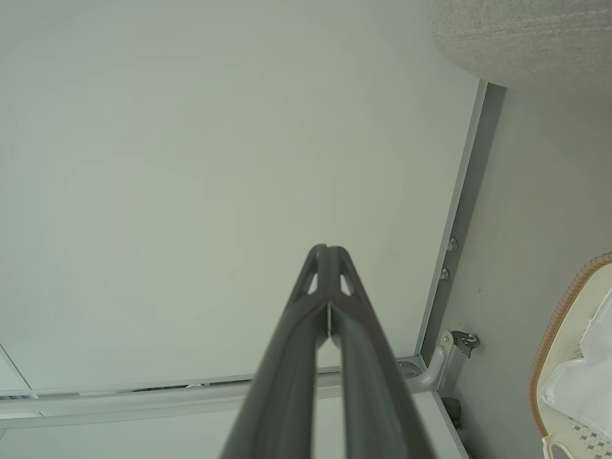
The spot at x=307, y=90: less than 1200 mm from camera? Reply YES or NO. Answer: YES
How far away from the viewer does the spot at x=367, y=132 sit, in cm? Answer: 65.2 cm
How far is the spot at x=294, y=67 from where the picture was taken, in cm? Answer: 60.0 cm
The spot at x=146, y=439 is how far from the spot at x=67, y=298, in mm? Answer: 389 mm
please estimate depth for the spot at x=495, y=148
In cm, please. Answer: 66.8 cm
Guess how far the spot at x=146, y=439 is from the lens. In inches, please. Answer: 28.5 in
